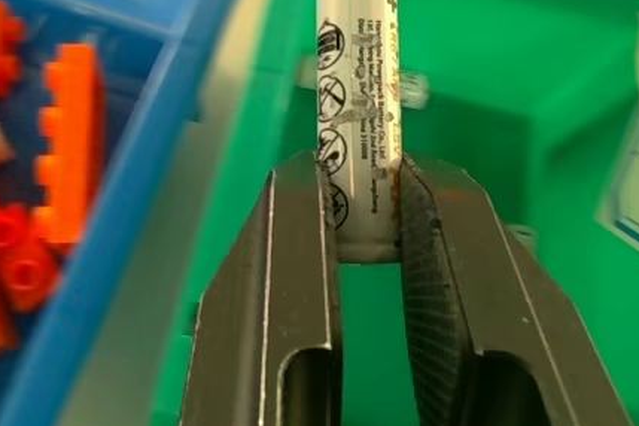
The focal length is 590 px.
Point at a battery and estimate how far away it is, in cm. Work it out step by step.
Location: (358, 17)
Opposite edges: (318, 116), (400, 114)
Apparent size = √((400 − 318)² + (116 − 114)²) = 82 px
Real size ≈ 1.3 cm
Depth = focal length × real size / apparent size = 590 × 1.3 / 82 = 9.4 cm
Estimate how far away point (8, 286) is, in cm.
17.1
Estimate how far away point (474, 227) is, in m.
0.068
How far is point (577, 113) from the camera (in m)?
0.196
